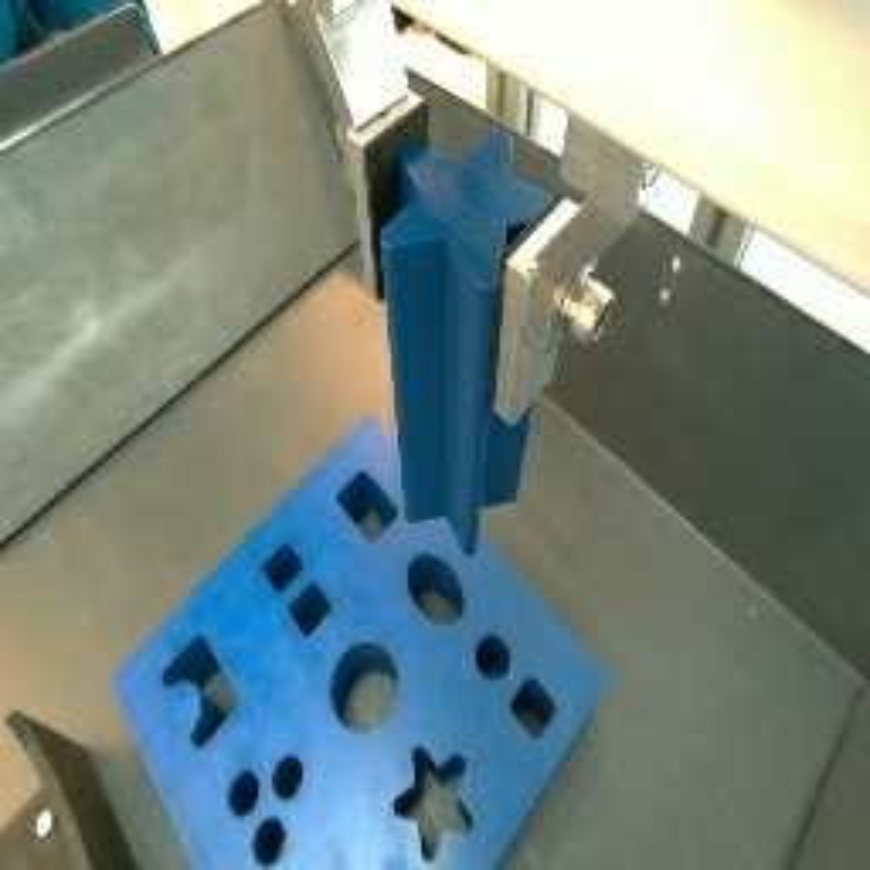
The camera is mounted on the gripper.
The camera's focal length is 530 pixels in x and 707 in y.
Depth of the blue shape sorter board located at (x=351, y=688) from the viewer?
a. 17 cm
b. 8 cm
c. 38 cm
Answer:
c.
